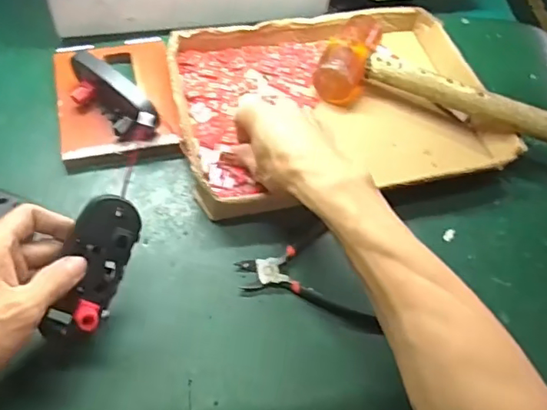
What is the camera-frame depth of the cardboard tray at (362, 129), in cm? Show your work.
Edge pixels: (181, 143), (484, 84)
Physical size across the view: about 32.8 cm
Apparent size = sqrt((484 - 181)^2 + (143 - 84)^2) = 309 px
Focal length: about 530 px
Distance from the camera = focal length * physical size / apparent size = 530 * 32.8 / 309 = 56.3 cm
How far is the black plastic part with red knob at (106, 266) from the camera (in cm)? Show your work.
Edge pixels: (119, 196), (61, 336)
Physical size across the view: about 11.4 cm
Apparent size = sqrt((119 - 61)^2 + (336 - 196)^2) = 152 px
Distance from the camera = focal length * physical size / apparent size = 530 * 11.4 / 152 = 39.8 cm
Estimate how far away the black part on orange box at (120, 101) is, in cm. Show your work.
Edge pixels: (86, 50), (148, 139)
Physical size across the view: about 10.6 cm
Apparent size = sqrt((148 - 86)^2 + (139 - 50)^2) = 108 px
Distance from the camera = focal length * physical size / apparent size = 530 * 10.6 / 108 = 52.0 cm
